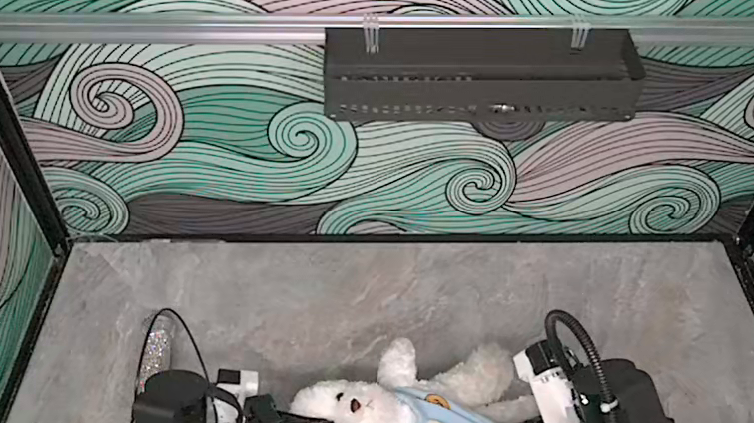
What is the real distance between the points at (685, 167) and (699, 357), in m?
0.31
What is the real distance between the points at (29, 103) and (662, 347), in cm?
100.8
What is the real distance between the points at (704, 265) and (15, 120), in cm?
111.3
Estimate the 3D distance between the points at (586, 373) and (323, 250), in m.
0.65
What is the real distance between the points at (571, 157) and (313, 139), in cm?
41.4
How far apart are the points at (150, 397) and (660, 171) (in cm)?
89.9
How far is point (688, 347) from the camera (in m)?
1.09
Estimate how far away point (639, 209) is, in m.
1.23
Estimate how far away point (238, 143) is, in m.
1.14
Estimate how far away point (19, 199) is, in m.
1.16
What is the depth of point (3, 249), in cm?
110.4
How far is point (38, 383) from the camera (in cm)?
105.3
